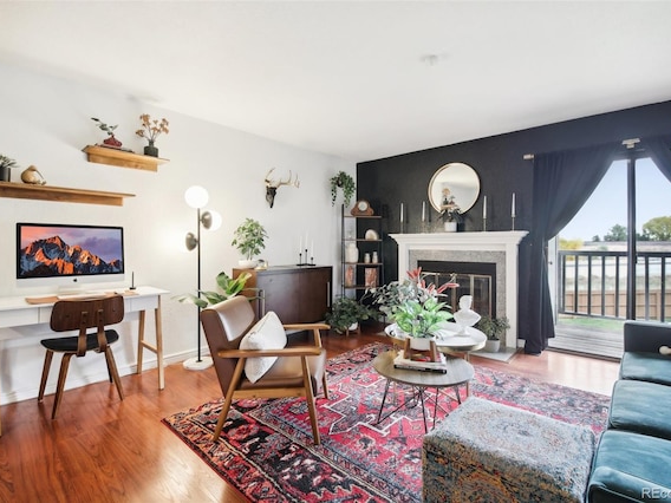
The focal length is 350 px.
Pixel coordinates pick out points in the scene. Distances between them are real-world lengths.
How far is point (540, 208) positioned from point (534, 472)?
11.1 feet

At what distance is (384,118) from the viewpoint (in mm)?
3702

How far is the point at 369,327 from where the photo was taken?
5.20 metres

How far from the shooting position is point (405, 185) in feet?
16.8

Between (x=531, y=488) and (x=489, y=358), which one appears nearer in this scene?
(x=531, y=488)

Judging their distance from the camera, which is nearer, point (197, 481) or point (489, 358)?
point (197, 481)

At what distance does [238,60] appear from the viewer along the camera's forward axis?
256cm

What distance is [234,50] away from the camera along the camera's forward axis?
95.2 inches

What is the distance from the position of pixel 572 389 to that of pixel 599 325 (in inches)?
70.2

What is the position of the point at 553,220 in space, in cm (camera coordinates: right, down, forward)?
(240, -34, 385)

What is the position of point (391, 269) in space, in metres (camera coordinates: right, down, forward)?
(0.85, 0.28, 5.32)

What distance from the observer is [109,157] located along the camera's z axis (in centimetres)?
314

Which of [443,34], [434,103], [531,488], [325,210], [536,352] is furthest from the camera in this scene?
[325,210]

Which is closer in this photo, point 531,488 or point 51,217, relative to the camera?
point 531,488

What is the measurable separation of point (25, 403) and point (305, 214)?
11.0 feet

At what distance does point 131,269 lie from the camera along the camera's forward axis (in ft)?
10.8

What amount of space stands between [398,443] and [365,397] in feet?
2.12

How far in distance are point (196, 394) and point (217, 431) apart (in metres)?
0.81

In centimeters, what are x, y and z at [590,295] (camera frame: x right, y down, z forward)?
(308, 54, 424)

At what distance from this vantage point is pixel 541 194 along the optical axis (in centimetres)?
395

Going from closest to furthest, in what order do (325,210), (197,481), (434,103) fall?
(197,481) < (434,103) < (325,210)

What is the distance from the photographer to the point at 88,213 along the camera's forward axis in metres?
3.07

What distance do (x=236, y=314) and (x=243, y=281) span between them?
1069mm
